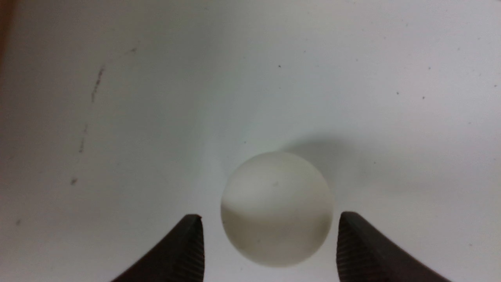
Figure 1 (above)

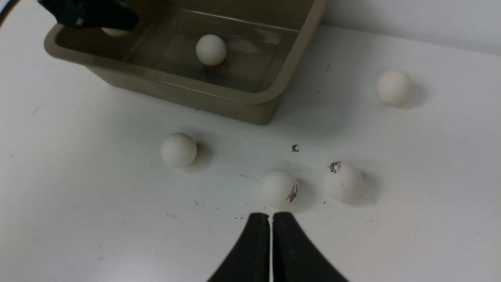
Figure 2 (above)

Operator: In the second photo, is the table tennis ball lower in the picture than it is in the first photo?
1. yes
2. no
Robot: 2
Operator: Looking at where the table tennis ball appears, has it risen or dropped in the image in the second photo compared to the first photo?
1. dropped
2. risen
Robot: 2
